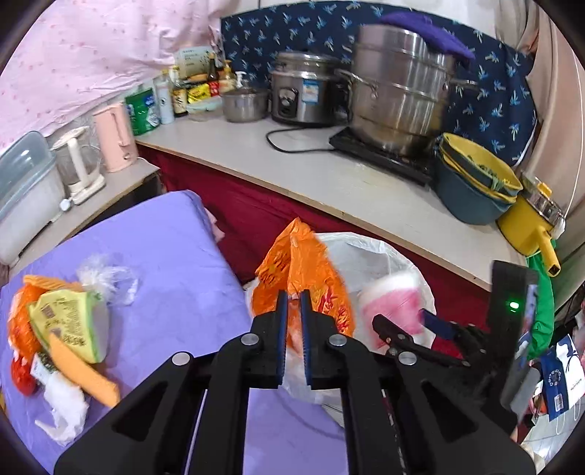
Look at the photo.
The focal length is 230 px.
**Question:** In three-dimensional space, how far apart are the spot at pixel (327,325) and the spot at pixel (455,157)? Answer in cm. Tell me briefly.
**Answer:** Straight line: 46.3 centimeters.

**Question:** If you measured from the camera, how much farther would the spot at pixel (345,278) be than the spot at pixel (327,325)? Answer in cm. Tell me briefly.
**Answer:** My estimate is 32.9 centimeters.

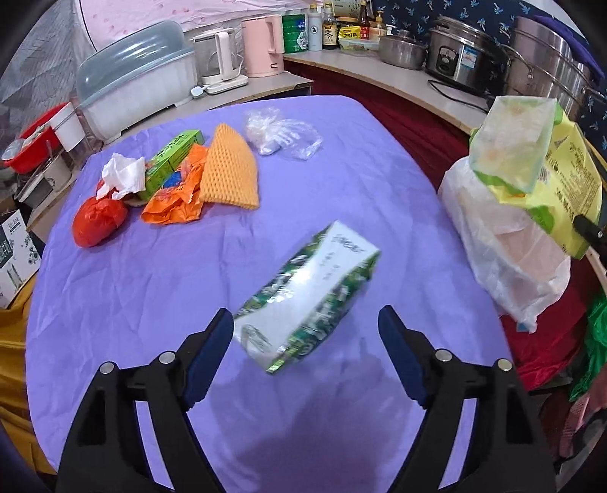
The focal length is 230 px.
**Question:** In three-dimensional space, how far apart are the spot at pixel (372,108) and the spot at pixel (309,190)? Answer in cm. Tell me briefly.
**Answer:** Straight line: 50.9 centimeters.

**Question:** If you measured from the camera, how much farther would the spot at pixel (372,108) be than the spot at pixel (114,243)? Answer in cm. Tell me briefly.
**Answer:** My estimate is 36.5 centimeters.

